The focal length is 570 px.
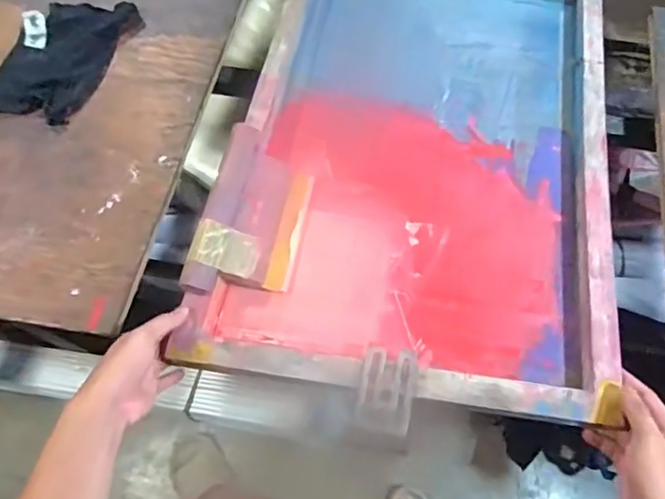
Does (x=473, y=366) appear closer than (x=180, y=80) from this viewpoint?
Yes

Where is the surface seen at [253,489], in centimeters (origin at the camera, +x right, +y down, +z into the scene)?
(-18.6, 58.7, 151.9)

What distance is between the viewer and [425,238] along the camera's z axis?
2.209ft

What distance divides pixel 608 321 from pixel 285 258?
356 mm

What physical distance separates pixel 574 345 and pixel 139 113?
633mm

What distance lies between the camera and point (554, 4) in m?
0.811

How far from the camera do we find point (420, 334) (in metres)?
0.630

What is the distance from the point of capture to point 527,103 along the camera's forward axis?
0.739 metres

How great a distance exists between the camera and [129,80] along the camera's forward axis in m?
0.823

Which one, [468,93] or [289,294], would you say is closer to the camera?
[289,294]

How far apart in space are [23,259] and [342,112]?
425mm

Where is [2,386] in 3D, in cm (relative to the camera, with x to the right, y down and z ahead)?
(-80.2, 32.6, 154.9)

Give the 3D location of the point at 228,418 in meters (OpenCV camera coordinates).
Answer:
(-0.251, 0.414, 1.518)

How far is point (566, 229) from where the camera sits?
0.666m

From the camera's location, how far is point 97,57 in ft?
2.746

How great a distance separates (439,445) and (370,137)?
964 millimetres

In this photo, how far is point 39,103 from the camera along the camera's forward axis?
2.642 ft

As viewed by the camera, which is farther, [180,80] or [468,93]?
[180,80]

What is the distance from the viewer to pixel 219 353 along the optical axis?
0.600 metres

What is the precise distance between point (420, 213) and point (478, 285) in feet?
0.364

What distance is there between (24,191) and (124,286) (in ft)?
0.648

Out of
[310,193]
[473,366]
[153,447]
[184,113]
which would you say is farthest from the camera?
[153,447]

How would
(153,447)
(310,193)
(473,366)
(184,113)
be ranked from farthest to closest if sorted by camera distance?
(153,447) → (184,113) → (310,193) → (473,366)
